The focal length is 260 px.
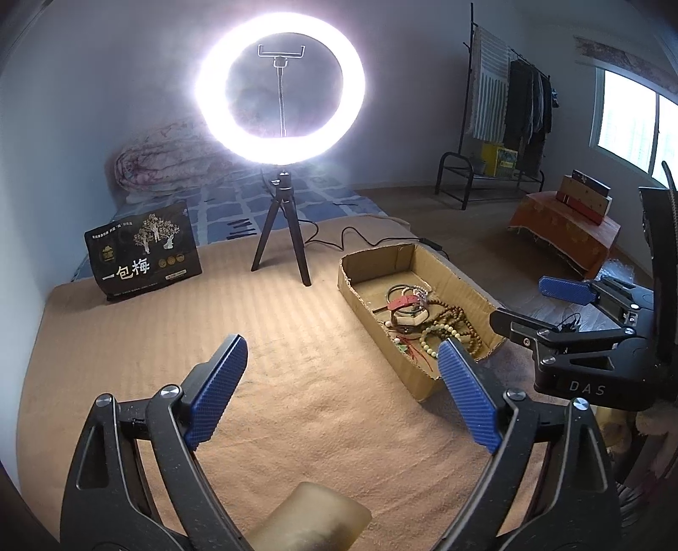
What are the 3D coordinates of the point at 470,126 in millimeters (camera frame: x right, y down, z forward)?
(956, -1034, 1531)

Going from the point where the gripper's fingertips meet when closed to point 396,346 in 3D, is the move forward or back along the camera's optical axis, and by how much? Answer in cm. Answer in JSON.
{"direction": "forward", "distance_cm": 15.8}

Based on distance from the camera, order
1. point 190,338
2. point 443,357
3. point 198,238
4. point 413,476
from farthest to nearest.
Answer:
1. point 198,238
2. point 190,338
3. point 413,476
4. point 443,357

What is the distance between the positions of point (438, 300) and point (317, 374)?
0.245 meters

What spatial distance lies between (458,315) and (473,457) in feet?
0.759

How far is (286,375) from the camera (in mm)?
314

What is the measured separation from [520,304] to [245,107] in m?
1.158

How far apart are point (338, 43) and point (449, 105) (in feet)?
6.739

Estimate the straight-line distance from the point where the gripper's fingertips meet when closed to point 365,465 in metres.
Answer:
0.200

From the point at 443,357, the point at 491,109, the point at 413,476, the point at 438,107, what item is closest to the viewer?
the point at 443,357

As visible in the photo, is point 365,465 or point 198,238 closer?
point 365,465

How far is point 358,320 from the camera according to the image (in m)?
0.403

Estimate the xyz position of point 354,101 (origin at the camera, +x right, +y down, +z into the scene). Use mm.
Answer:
(24, -268, 361)

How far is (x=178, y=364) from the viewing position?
30.5 centimetres

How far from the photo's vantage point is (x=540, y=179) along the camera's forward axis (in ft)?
7.013

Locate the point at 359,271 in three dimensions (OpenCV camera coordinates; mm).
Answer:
(34, 8, 464)

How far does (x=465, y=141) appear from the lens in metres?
1.727

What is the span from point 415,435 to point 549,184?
122.59 inches

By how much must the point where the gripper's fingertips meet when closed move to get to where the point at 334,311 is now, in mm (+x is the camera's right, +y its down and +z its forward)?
(-9, 37, 287)

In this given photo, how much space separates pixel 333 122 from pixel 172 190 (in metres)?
0.912

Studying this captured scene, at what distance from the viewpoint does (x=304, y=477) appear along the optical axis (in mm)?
205

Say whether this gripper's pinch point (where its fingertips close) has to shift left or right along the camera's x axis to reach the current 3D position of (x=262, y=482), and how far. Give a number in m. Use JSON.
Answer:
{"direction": "left", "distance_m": 0.081}

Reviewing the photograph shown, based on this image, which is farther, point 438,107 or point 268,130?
point 438,107

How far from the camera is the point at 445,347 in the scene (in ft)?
0.345

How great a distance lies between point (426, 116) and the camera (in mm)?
1783

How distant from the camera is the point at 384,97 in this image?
158.9 centimetres

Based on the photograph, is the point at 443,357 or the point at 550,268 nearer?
the point at 443,357
